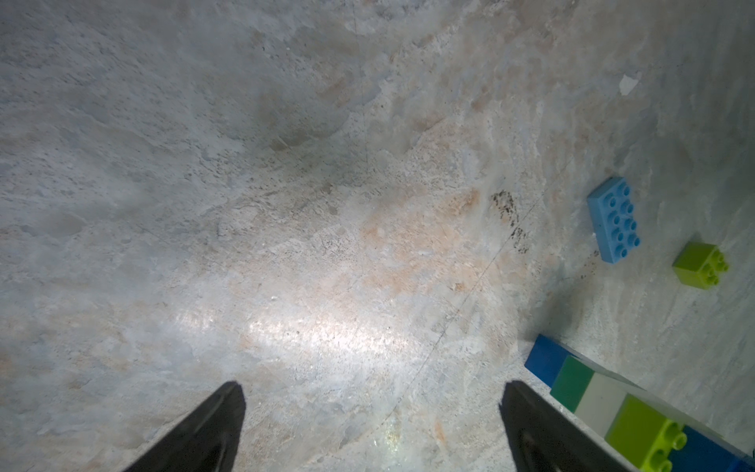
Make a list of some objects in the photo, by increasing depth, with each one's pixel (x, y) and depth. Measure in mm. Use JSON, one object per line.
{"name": "stacked toy brick tower", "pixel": [654, 436], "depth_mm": 148}
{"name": "lime green toy brick", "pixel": [645, 437], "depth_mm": 151}
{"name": "lime green toy brick", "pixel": [571, 382], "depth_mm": 194}
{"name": "blue toy brick", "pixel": [610, 205], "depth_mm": 220}
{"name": "blue toy brick", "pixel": [546, 357], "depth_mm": 225}

